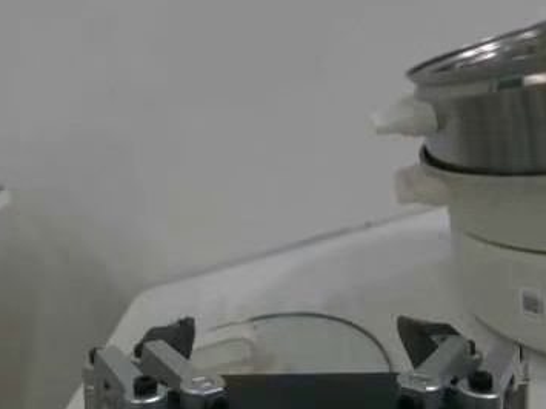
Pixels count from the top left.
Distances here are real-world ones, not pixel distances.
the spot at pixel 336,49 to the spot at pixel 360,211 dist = 229mm
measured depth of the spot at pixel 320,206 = 737mm
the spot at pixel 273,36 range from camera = 674mm
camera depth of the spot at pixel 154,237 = 750mm
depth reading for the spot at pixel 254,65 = 684mm
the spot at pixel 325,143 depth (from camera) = 712mm
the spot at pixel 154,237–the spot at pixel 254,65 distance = 288mm
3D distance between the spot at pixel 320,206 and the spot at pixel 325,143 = 92mm
